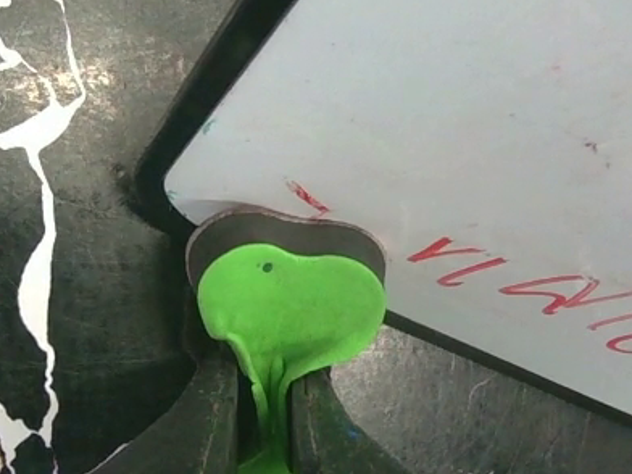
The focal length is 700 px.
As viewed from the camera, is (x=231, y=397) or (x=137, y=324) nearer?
(x=231, y=397)

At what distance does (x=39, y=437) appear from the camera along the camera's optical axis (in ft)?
0.464

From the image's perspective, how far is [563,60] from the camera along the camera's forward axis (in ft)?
0.285

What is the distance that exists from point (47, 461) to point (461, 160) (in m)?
0.105

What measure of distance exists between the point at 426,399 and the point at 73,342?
8.9 cm

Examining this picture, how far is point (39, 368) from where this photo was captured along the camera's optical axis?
0.141 meters

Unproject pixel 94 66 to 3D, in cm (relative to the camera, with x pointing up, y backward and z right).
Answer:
(3.5, -14.3, -4.5)

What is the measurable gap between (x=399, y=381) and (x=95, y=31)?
0.351 ft

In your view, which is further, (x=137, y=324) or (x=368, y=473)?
(x=137, y=324)

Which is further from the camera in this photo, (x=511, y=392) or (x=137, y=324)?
(x=511, y=392)

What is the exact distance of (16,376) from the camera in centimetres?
13.9

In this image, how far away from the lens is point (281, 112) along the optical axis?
0.103 metres

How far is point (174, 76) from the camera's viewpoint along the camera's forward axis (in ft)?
0.490

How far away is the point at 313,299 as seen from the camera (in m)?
0.120

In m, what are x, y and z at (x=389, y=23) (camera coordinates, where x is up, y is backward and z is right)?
(0.025, -0.086, 0.009)

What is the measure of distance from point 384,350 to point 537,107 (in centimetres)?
9.1

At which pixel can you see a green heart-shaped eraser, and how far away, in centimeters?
[287,308], 12.0 centimeters

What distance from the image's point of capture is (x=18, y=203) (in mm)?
138
